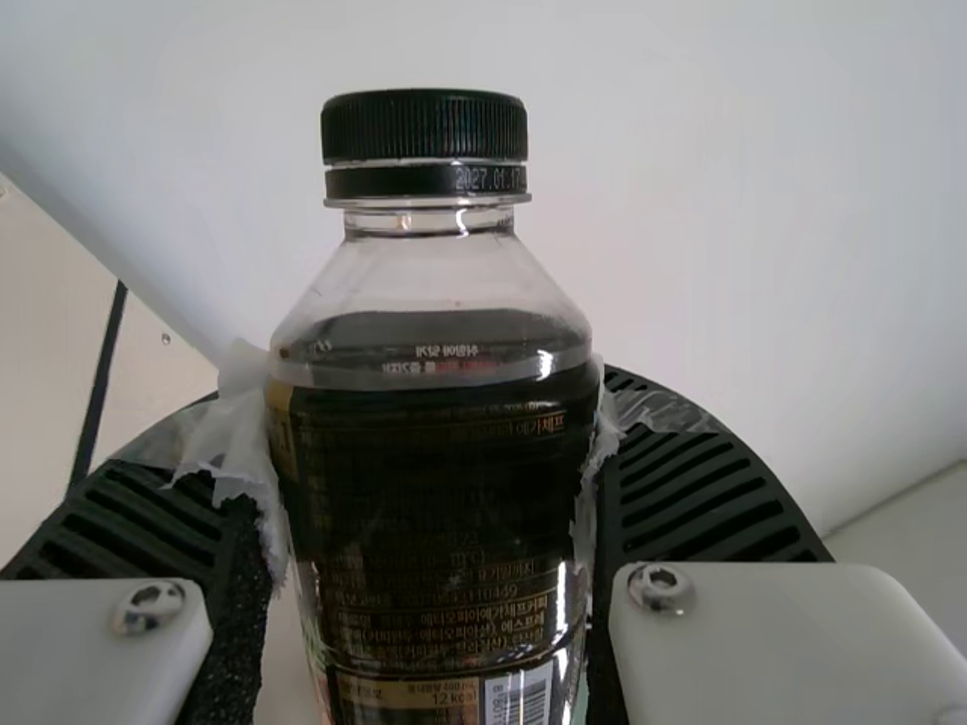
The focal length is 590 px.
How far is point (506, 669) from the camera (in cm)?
9.9
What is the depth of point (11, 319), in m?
0.494
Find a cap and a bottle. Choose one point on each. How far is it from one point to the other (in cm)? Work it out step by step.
Cap: pixel (461, 139), depth ≈ 9.4 cm
Bottle: pixel (431, 391), depth ≈ 8.6 cm
Difference in the image plane ≈ 4.0 cm
Depth difference = 9.4 − 8.6 = 0.8 cm
Straight-line distance = √(difference in the image plane² + depth difference²) = √(4.0² + 0.8²) = 4.1 cm
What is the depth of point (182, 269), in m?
0.680
